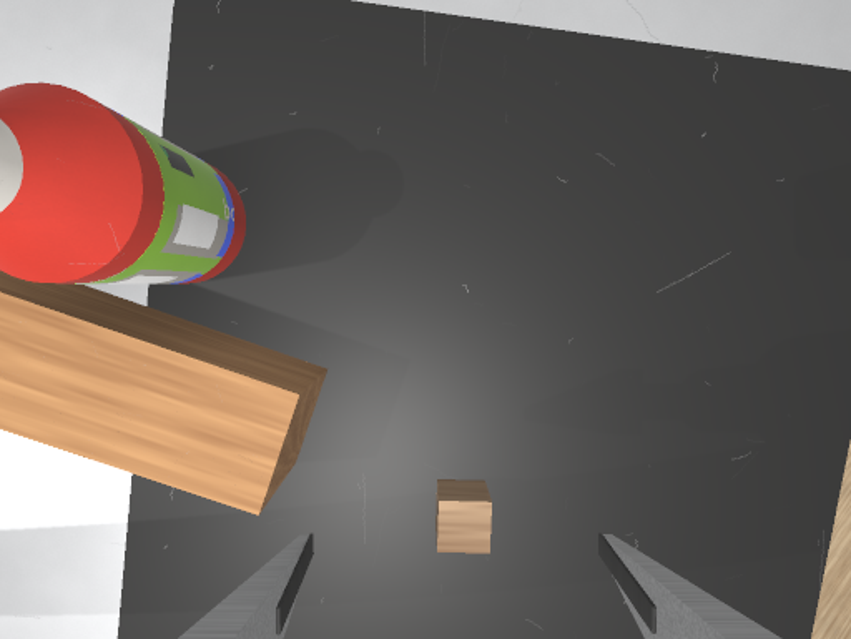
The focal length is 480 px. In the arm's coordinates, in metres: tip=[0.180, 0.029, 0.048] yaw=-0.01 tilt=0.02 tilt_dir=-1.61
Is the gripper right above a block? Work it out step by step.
Block: at (462, 516)
Going straight down, the gripper lands at: (440, 428)
Offset right in the image ≈ 0.010 m
Offset up in the image ≈ -0.035 m
Image right, in the arm's axes = (cos(yaw), sin(yaw)) = (cos(-0.01), sin(-0.01)) = (1.000, -0.010)
Image up, in the arm's axes = (-sin(yaw), cos(yaw)) = (0.010, 1.000)
Move = offset right × image right + offset up × image up = 0.010 × (1.000, -0.010) + (-0.035) × (0.010, 1.000) = (0.010, -0.035) m
Target = tip + move = (0.180, 0.029) + (0.010, -0.035) = (0.190, -0.006) m
Length of the move = √(0.010² + (-0.035)²) = 0.036 m
Lined up (within 0.02 m)? 0.036 ≥ 0.02, so no
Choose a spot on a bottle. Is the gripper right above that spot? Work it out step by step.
Bottle: at (105, 197)
Going straight down, the gripper lands at: (440, 428)
Offset right in the image ≈ -0.104 m
Offset up in the image ≈ 0.099 m
Image right, in the arm's axes = (cos(yaw), sin(yaw)) = (cos(-0.01), sin(-0.01)) = (1.000, -0.010)
Image up, in the arm's axes = (-sin(yaw), cos(yaw)) = (0.010, 1.000)
Move = offset right × image right + offset up × image up = -0.104 × (1.000, -0.010) + 0.099 × (0.010, 1.000) = (-0.103, 0.100) m
Target = tip + move = (0.180, 0.029) + (-0.103, 0.100) = (0.077, 0.129) m
Length of the move = √((-0.103)² + 0.100²) = 0.144 m
Lined up (within 0.02 m)? 0.144 ≥ 0.02, so no
